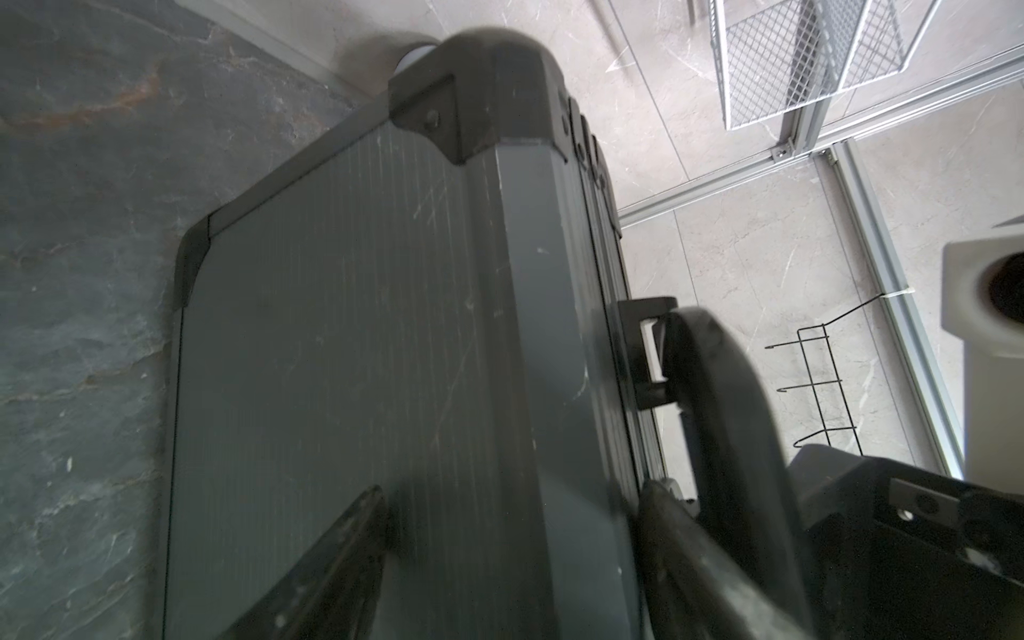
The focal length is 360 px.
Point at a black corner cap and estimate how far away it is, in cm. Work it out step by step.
Pixel: (481, 94)
Endpoints: (475, 29), (482, 150)
Size in pixels = sqrt((482 - 475)**2 + (150 - 29)**2) = 121 px
Physical size ~ 3.3 cm
Depth = focal length * physical size / size in pixels = 360 * 3.3 / 121 = 9.8 cm
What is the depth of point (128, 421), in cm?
17.4
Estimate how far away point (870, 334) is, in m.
0.599
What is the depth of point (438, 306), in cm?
9.3
